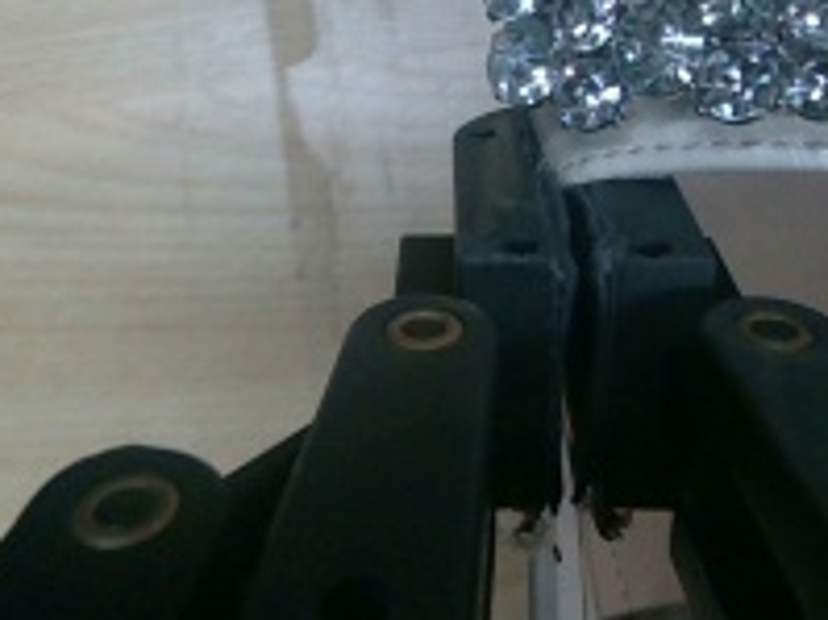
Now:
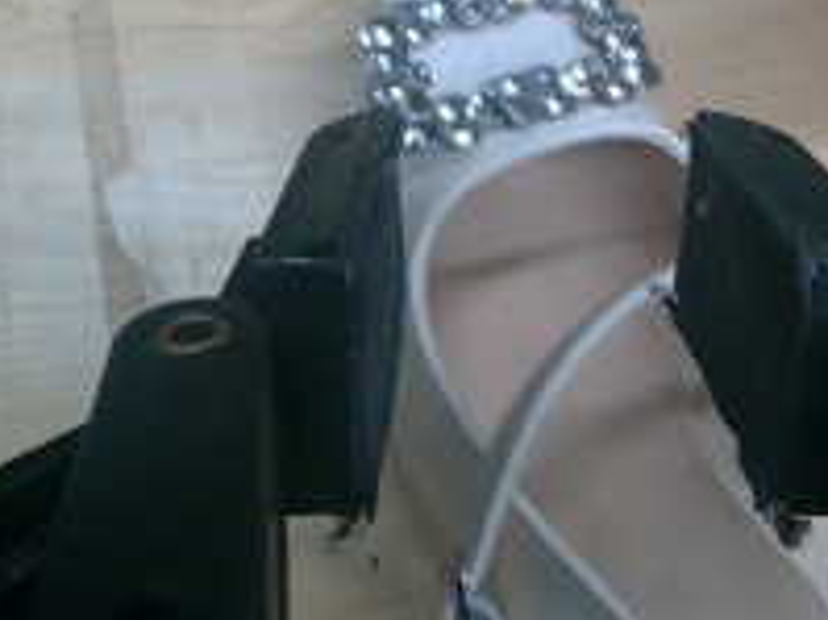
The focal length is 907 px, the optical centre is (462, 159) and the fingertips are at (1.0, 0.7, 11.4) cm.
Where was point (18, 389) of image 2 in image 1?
[204, 295]
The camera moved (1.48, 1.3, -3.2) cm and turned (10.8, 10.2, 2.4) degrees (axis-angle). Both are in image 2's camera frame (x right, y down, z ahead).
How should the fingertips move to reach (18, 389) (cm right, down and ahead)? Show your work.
Same point in image 1: (204, 295)
Lens distortion: small
With the camera's turn undone = (204, 295) rotated by (-10.8, -10.2, -2.4) degrees = (9, 511)
Shift in y = 511 - 389 = 122 px
Pixels from centre = 511 - 159 = 352 px
Depth = (focal length × move down - pixels from centre × move ahead) / shift = (907 × 1.3 - 352 × (-3.2)) / 122 = (1179.1 - (-1126.4)) / 122 = 2305.5 / 122 = 18.9 cm
Right of the camera = (x - centre x) × depth / focal length = (18 - 462) × 18.9 / 907 = -9.3 cm
Down from the camera = (y - centre y) × depth / focal length = (389 - 159) × 18.9 / 907 = 4.8 cm
Offset = (right, down, depth) - fingertips = (-9.3, 4.8, 18.9) - (1.0, 0.7, 11.4) = (-10.3, 4.1, 7.5) cm
Between the fingers? no
